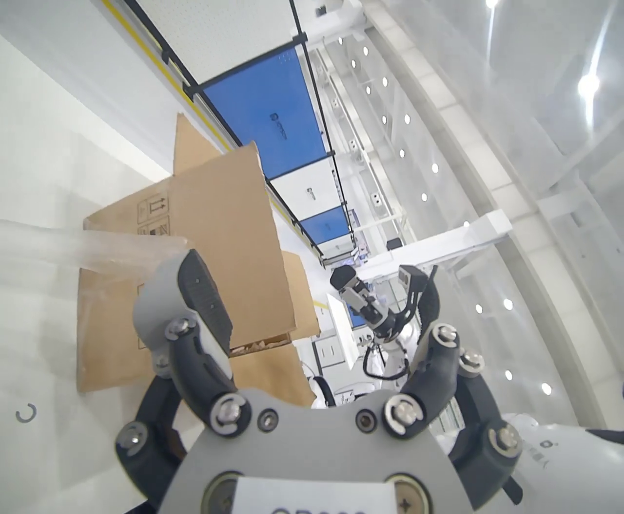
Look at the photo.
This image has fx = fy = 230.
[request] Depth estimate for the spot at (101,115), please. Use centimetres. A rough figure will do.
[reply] 109
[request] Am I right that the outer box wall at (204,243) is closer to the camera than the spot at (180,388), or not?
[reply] no
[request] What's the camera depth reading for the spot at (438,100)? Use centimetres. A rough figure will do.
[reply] 489
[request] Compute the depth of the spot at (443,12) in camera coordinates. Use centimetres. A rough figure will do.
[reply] 419
